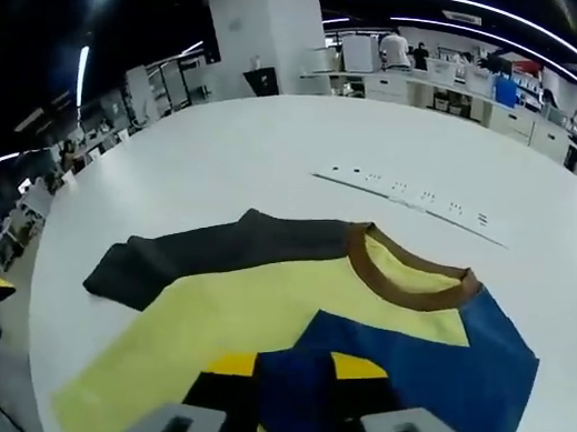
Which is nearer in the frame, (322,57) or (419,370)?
(419,370)

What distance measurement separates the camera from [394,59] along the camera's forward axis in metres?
3.12

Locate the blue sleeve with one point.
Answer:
(421, 350)

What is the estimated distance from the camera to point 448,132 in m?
0.48

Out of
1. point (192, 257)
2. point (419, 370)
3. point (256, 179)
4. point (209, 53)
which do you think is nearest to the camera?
point (419, 370)

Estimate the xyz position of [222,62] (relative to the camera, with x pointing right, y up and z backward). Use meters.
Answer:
(-0.884, 2.146, -2.625)

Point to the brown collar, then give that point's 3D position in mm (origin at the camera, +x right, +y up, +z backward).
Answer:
(410, 283), at (109, -57, -180)

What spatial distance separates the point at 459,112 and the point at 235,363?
490.0cm

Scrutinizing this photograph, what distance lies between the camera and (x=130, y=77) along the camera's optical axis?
4185mm

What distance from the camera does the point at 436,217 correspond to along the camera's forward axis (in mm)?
248

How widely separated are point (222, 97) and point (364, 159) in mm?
3280

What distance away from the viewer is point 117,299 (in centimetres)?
21.7

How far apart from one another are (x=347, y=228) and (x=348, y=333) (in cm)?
12.0

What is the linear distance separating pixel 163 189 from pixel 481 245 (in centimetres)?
53.1

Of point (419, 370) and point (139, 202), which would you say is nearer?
point (419, 370)

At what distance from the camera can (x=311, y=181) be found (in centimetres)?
34.5

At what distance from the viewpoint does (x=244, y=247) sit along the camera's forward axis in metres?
0.25

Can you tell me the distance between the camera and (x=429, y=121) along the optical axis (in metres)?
0.55

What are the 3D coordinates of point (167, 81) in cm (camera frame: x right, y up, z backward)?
(-317.0, 369.9, -487.0)
